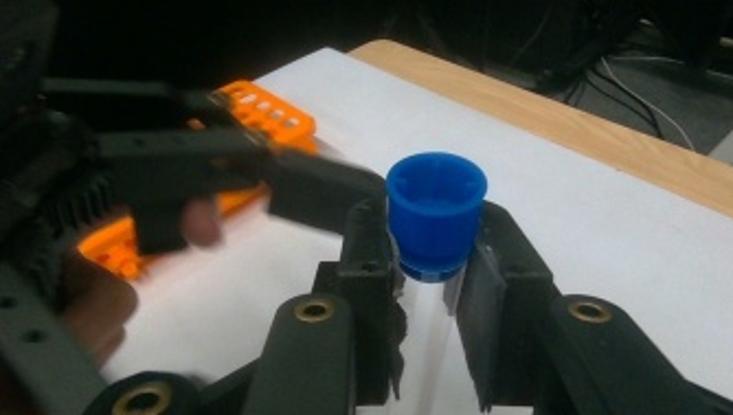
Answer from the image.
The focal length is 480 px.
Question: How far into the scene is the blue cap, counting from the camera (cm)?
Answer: I'd estimate 6.6 centimetres.

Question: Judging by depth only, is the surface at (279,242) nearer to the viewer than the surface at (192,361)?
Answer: No.

